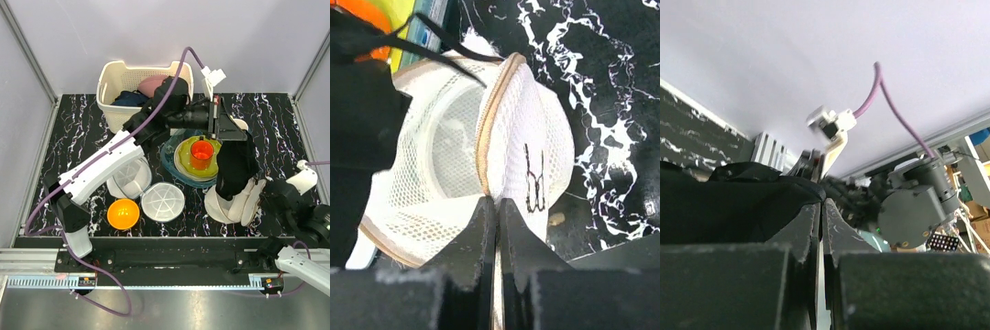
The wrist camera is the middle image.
1. Pixel (501, 256) to the bag at (526, 147), how far? Give it in cm.
8.3 cm
2. In terms of distance to the camera, which is greater: pixel (560, 252) or the bag at (526, 147)?
pixel (560, 252)
3. camera to pixel (503, 215) distance pls
Give it in cm.
12.0 cm
4. What is the distance between the camera and pixel (586, 265)? Give it in cm.
33.8 cm
